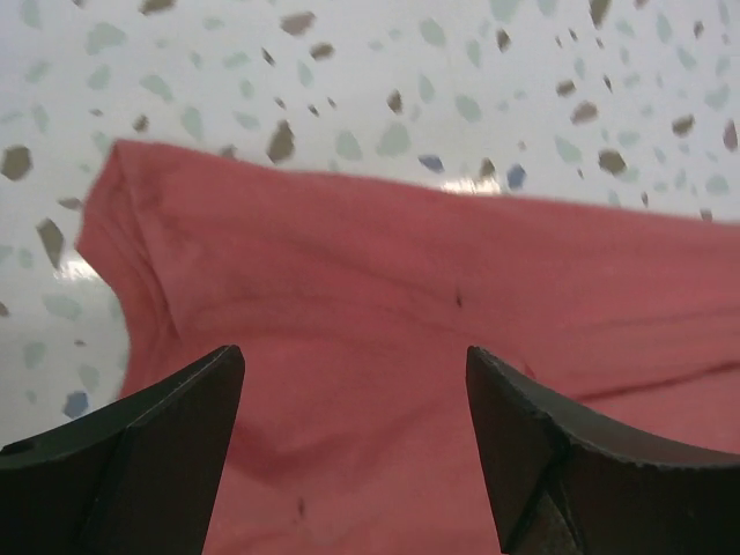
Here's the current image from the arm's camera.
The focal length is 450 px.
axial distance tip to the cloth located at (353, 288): 9.8 cm.
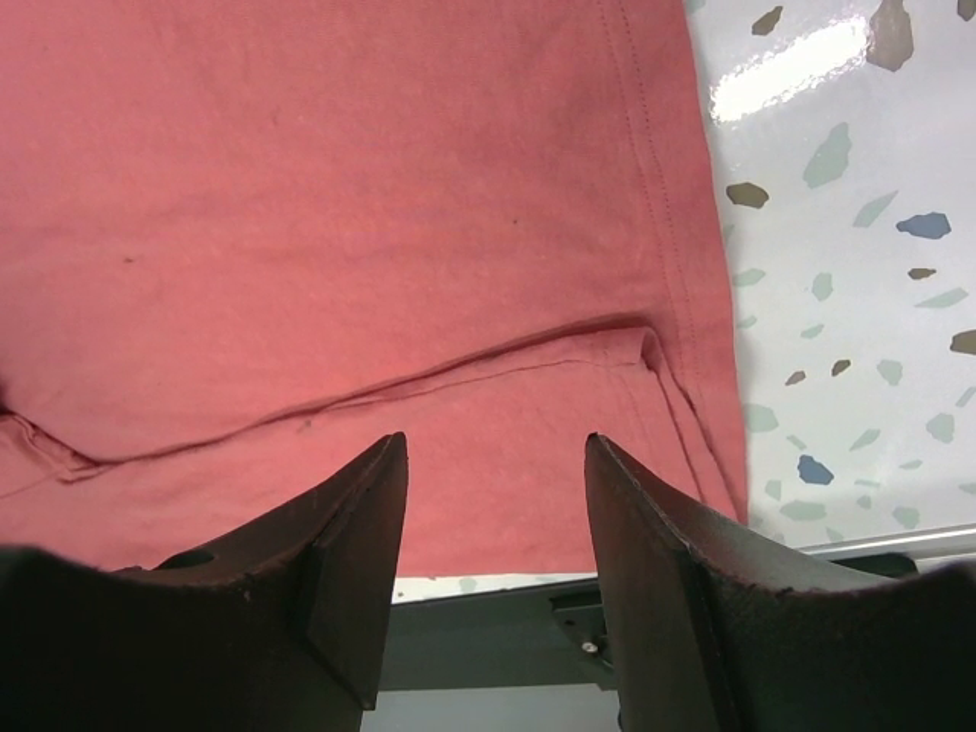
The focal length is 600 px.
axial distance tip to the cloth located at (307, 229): 12.1 cm.
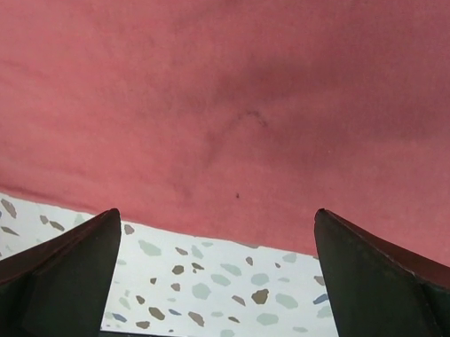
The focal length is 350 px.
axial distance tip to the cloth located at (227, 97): 7.0 cm.
